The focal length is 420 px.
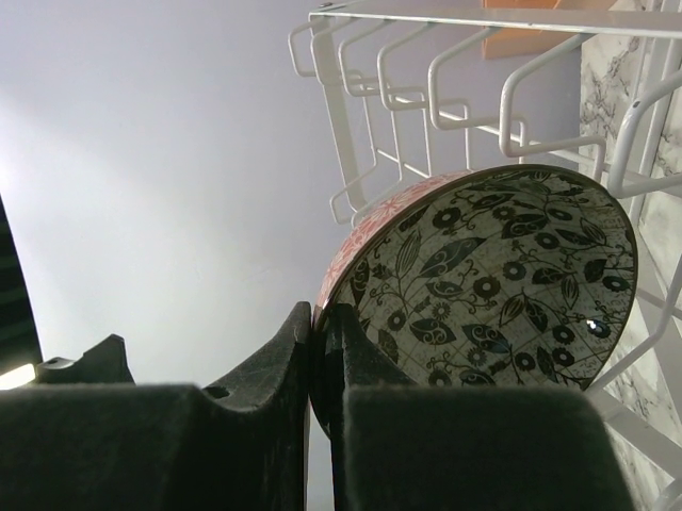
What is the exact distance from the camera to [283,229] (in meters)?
0.580

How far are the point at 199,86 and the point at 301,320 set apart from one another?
0.537 metres

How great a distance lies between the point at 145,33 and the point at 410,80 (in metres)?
0.367

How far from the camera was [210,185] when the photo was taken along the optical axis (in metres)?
0.593

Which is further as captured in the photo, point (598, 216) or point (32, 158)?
point (32, 158)

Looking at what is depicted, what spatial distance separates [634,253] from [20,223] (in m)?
0.869

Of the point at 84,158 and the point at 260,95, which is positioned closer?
the point at 260,95

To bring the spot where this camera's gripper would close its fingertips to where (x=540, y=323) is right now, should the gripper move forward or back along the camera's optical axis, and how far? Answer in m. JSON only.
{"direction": "forward", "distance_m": 0.028}

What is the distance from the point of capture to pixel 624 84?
291 mm

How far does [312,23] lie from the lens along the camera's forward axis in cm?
26.6

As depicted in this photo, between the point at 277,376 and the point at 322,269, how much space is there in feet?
1.637

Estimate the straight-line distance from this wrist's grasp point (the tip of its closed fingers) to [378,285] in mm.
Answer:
26

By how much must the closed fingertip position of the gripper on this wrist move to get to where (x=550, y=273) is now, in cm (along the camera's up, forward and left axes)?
(1.2, 2.4, -9.3)

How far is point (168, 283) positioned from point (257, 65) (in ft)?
1.156

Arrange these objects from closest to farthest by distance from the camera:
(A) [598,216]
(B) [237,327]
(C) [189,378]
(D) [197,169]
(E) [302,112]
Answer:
1. (A) [598,216]
2. (E) [302,112]
3. (D) [197,169]
4. (B) [237,327]
5. (C) [189,378]

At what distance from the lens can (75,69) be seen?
600mm

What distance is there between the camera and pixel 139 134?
602 millimetres

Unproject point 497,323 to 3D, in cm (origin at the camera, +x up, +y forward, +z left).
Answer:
(-2.8, 18.1, -6.7)

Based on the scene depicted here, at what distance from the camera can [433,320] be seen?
17.9 cm

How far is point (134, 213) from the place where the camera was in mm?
639

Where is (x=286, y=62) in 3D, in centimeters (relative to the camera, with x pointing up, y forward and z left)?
(24.5, 52.3, 7.1)

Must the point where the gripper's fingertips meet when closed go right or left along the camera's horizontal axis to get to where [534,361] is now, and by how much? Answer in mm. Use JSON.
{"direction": "right", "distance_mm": 88}

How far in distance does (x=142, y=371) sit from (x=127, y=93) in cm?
45.1

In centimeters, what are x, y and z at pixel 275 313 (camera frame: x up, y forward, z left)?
(-8.3, 61.9, 9.9)

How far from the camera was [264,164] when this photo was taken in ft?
1.850

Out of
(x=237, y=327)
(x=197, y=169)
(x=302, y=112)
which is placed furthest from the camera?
(x=237, y=327)

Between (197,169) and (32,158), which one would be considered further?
(32,158)
